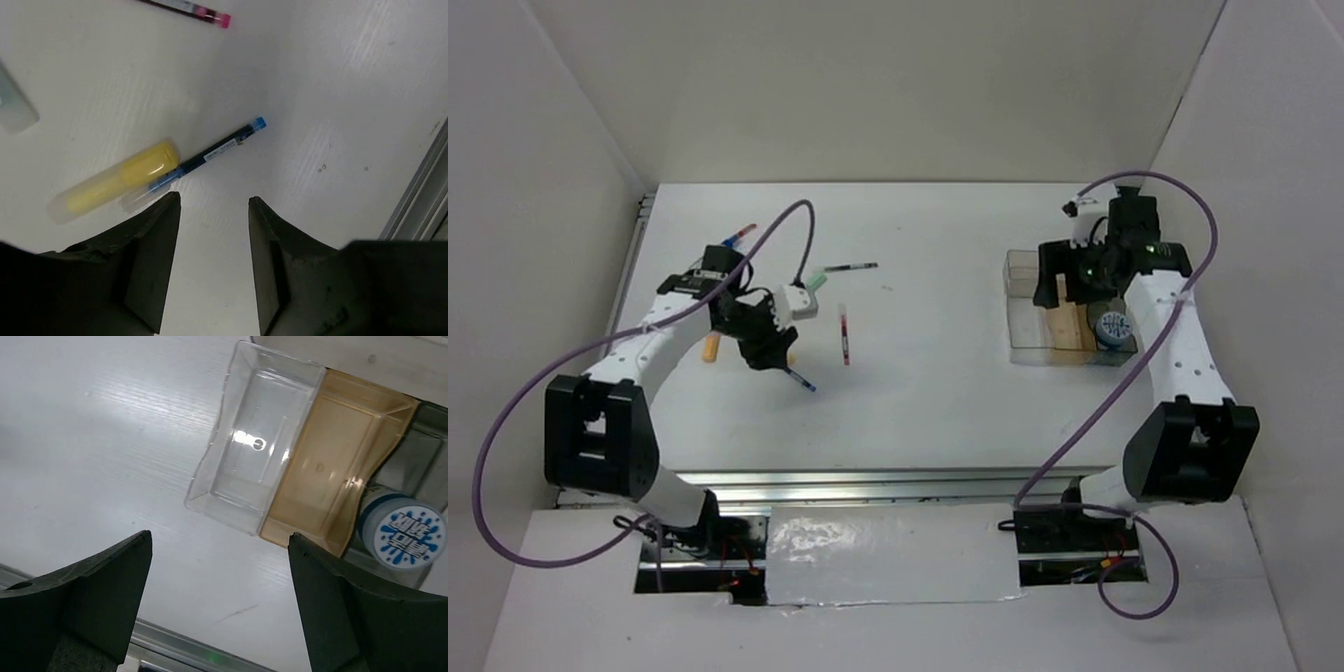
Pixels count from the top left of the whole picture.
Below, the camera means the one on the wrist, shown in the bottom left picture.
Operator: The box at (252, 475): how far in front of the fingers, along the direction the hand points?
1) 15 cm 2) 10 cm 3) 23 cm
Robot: 1
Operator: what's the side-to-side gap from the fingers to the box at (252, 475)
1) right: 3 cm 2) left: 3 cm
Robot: 1
